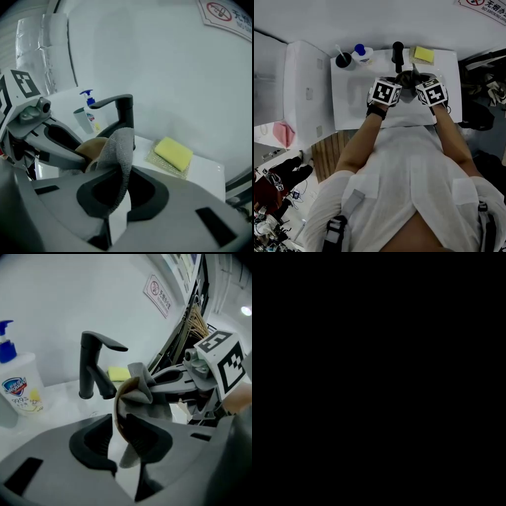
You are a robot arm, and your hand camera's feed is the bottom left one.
How much distance separates the camera from the black faucet at column 91, row 369? No need to be exact.
Answer:
13 cm
What's the z-distance of the spot at pixel column 108, row 345 from the camera? No need to be exact.
Answer:
7 cm
Assess if the spot at pixel column 108, row 335 is at a larger distance from the camera than the spot at pixel column 98, row 362.
Answer:
No
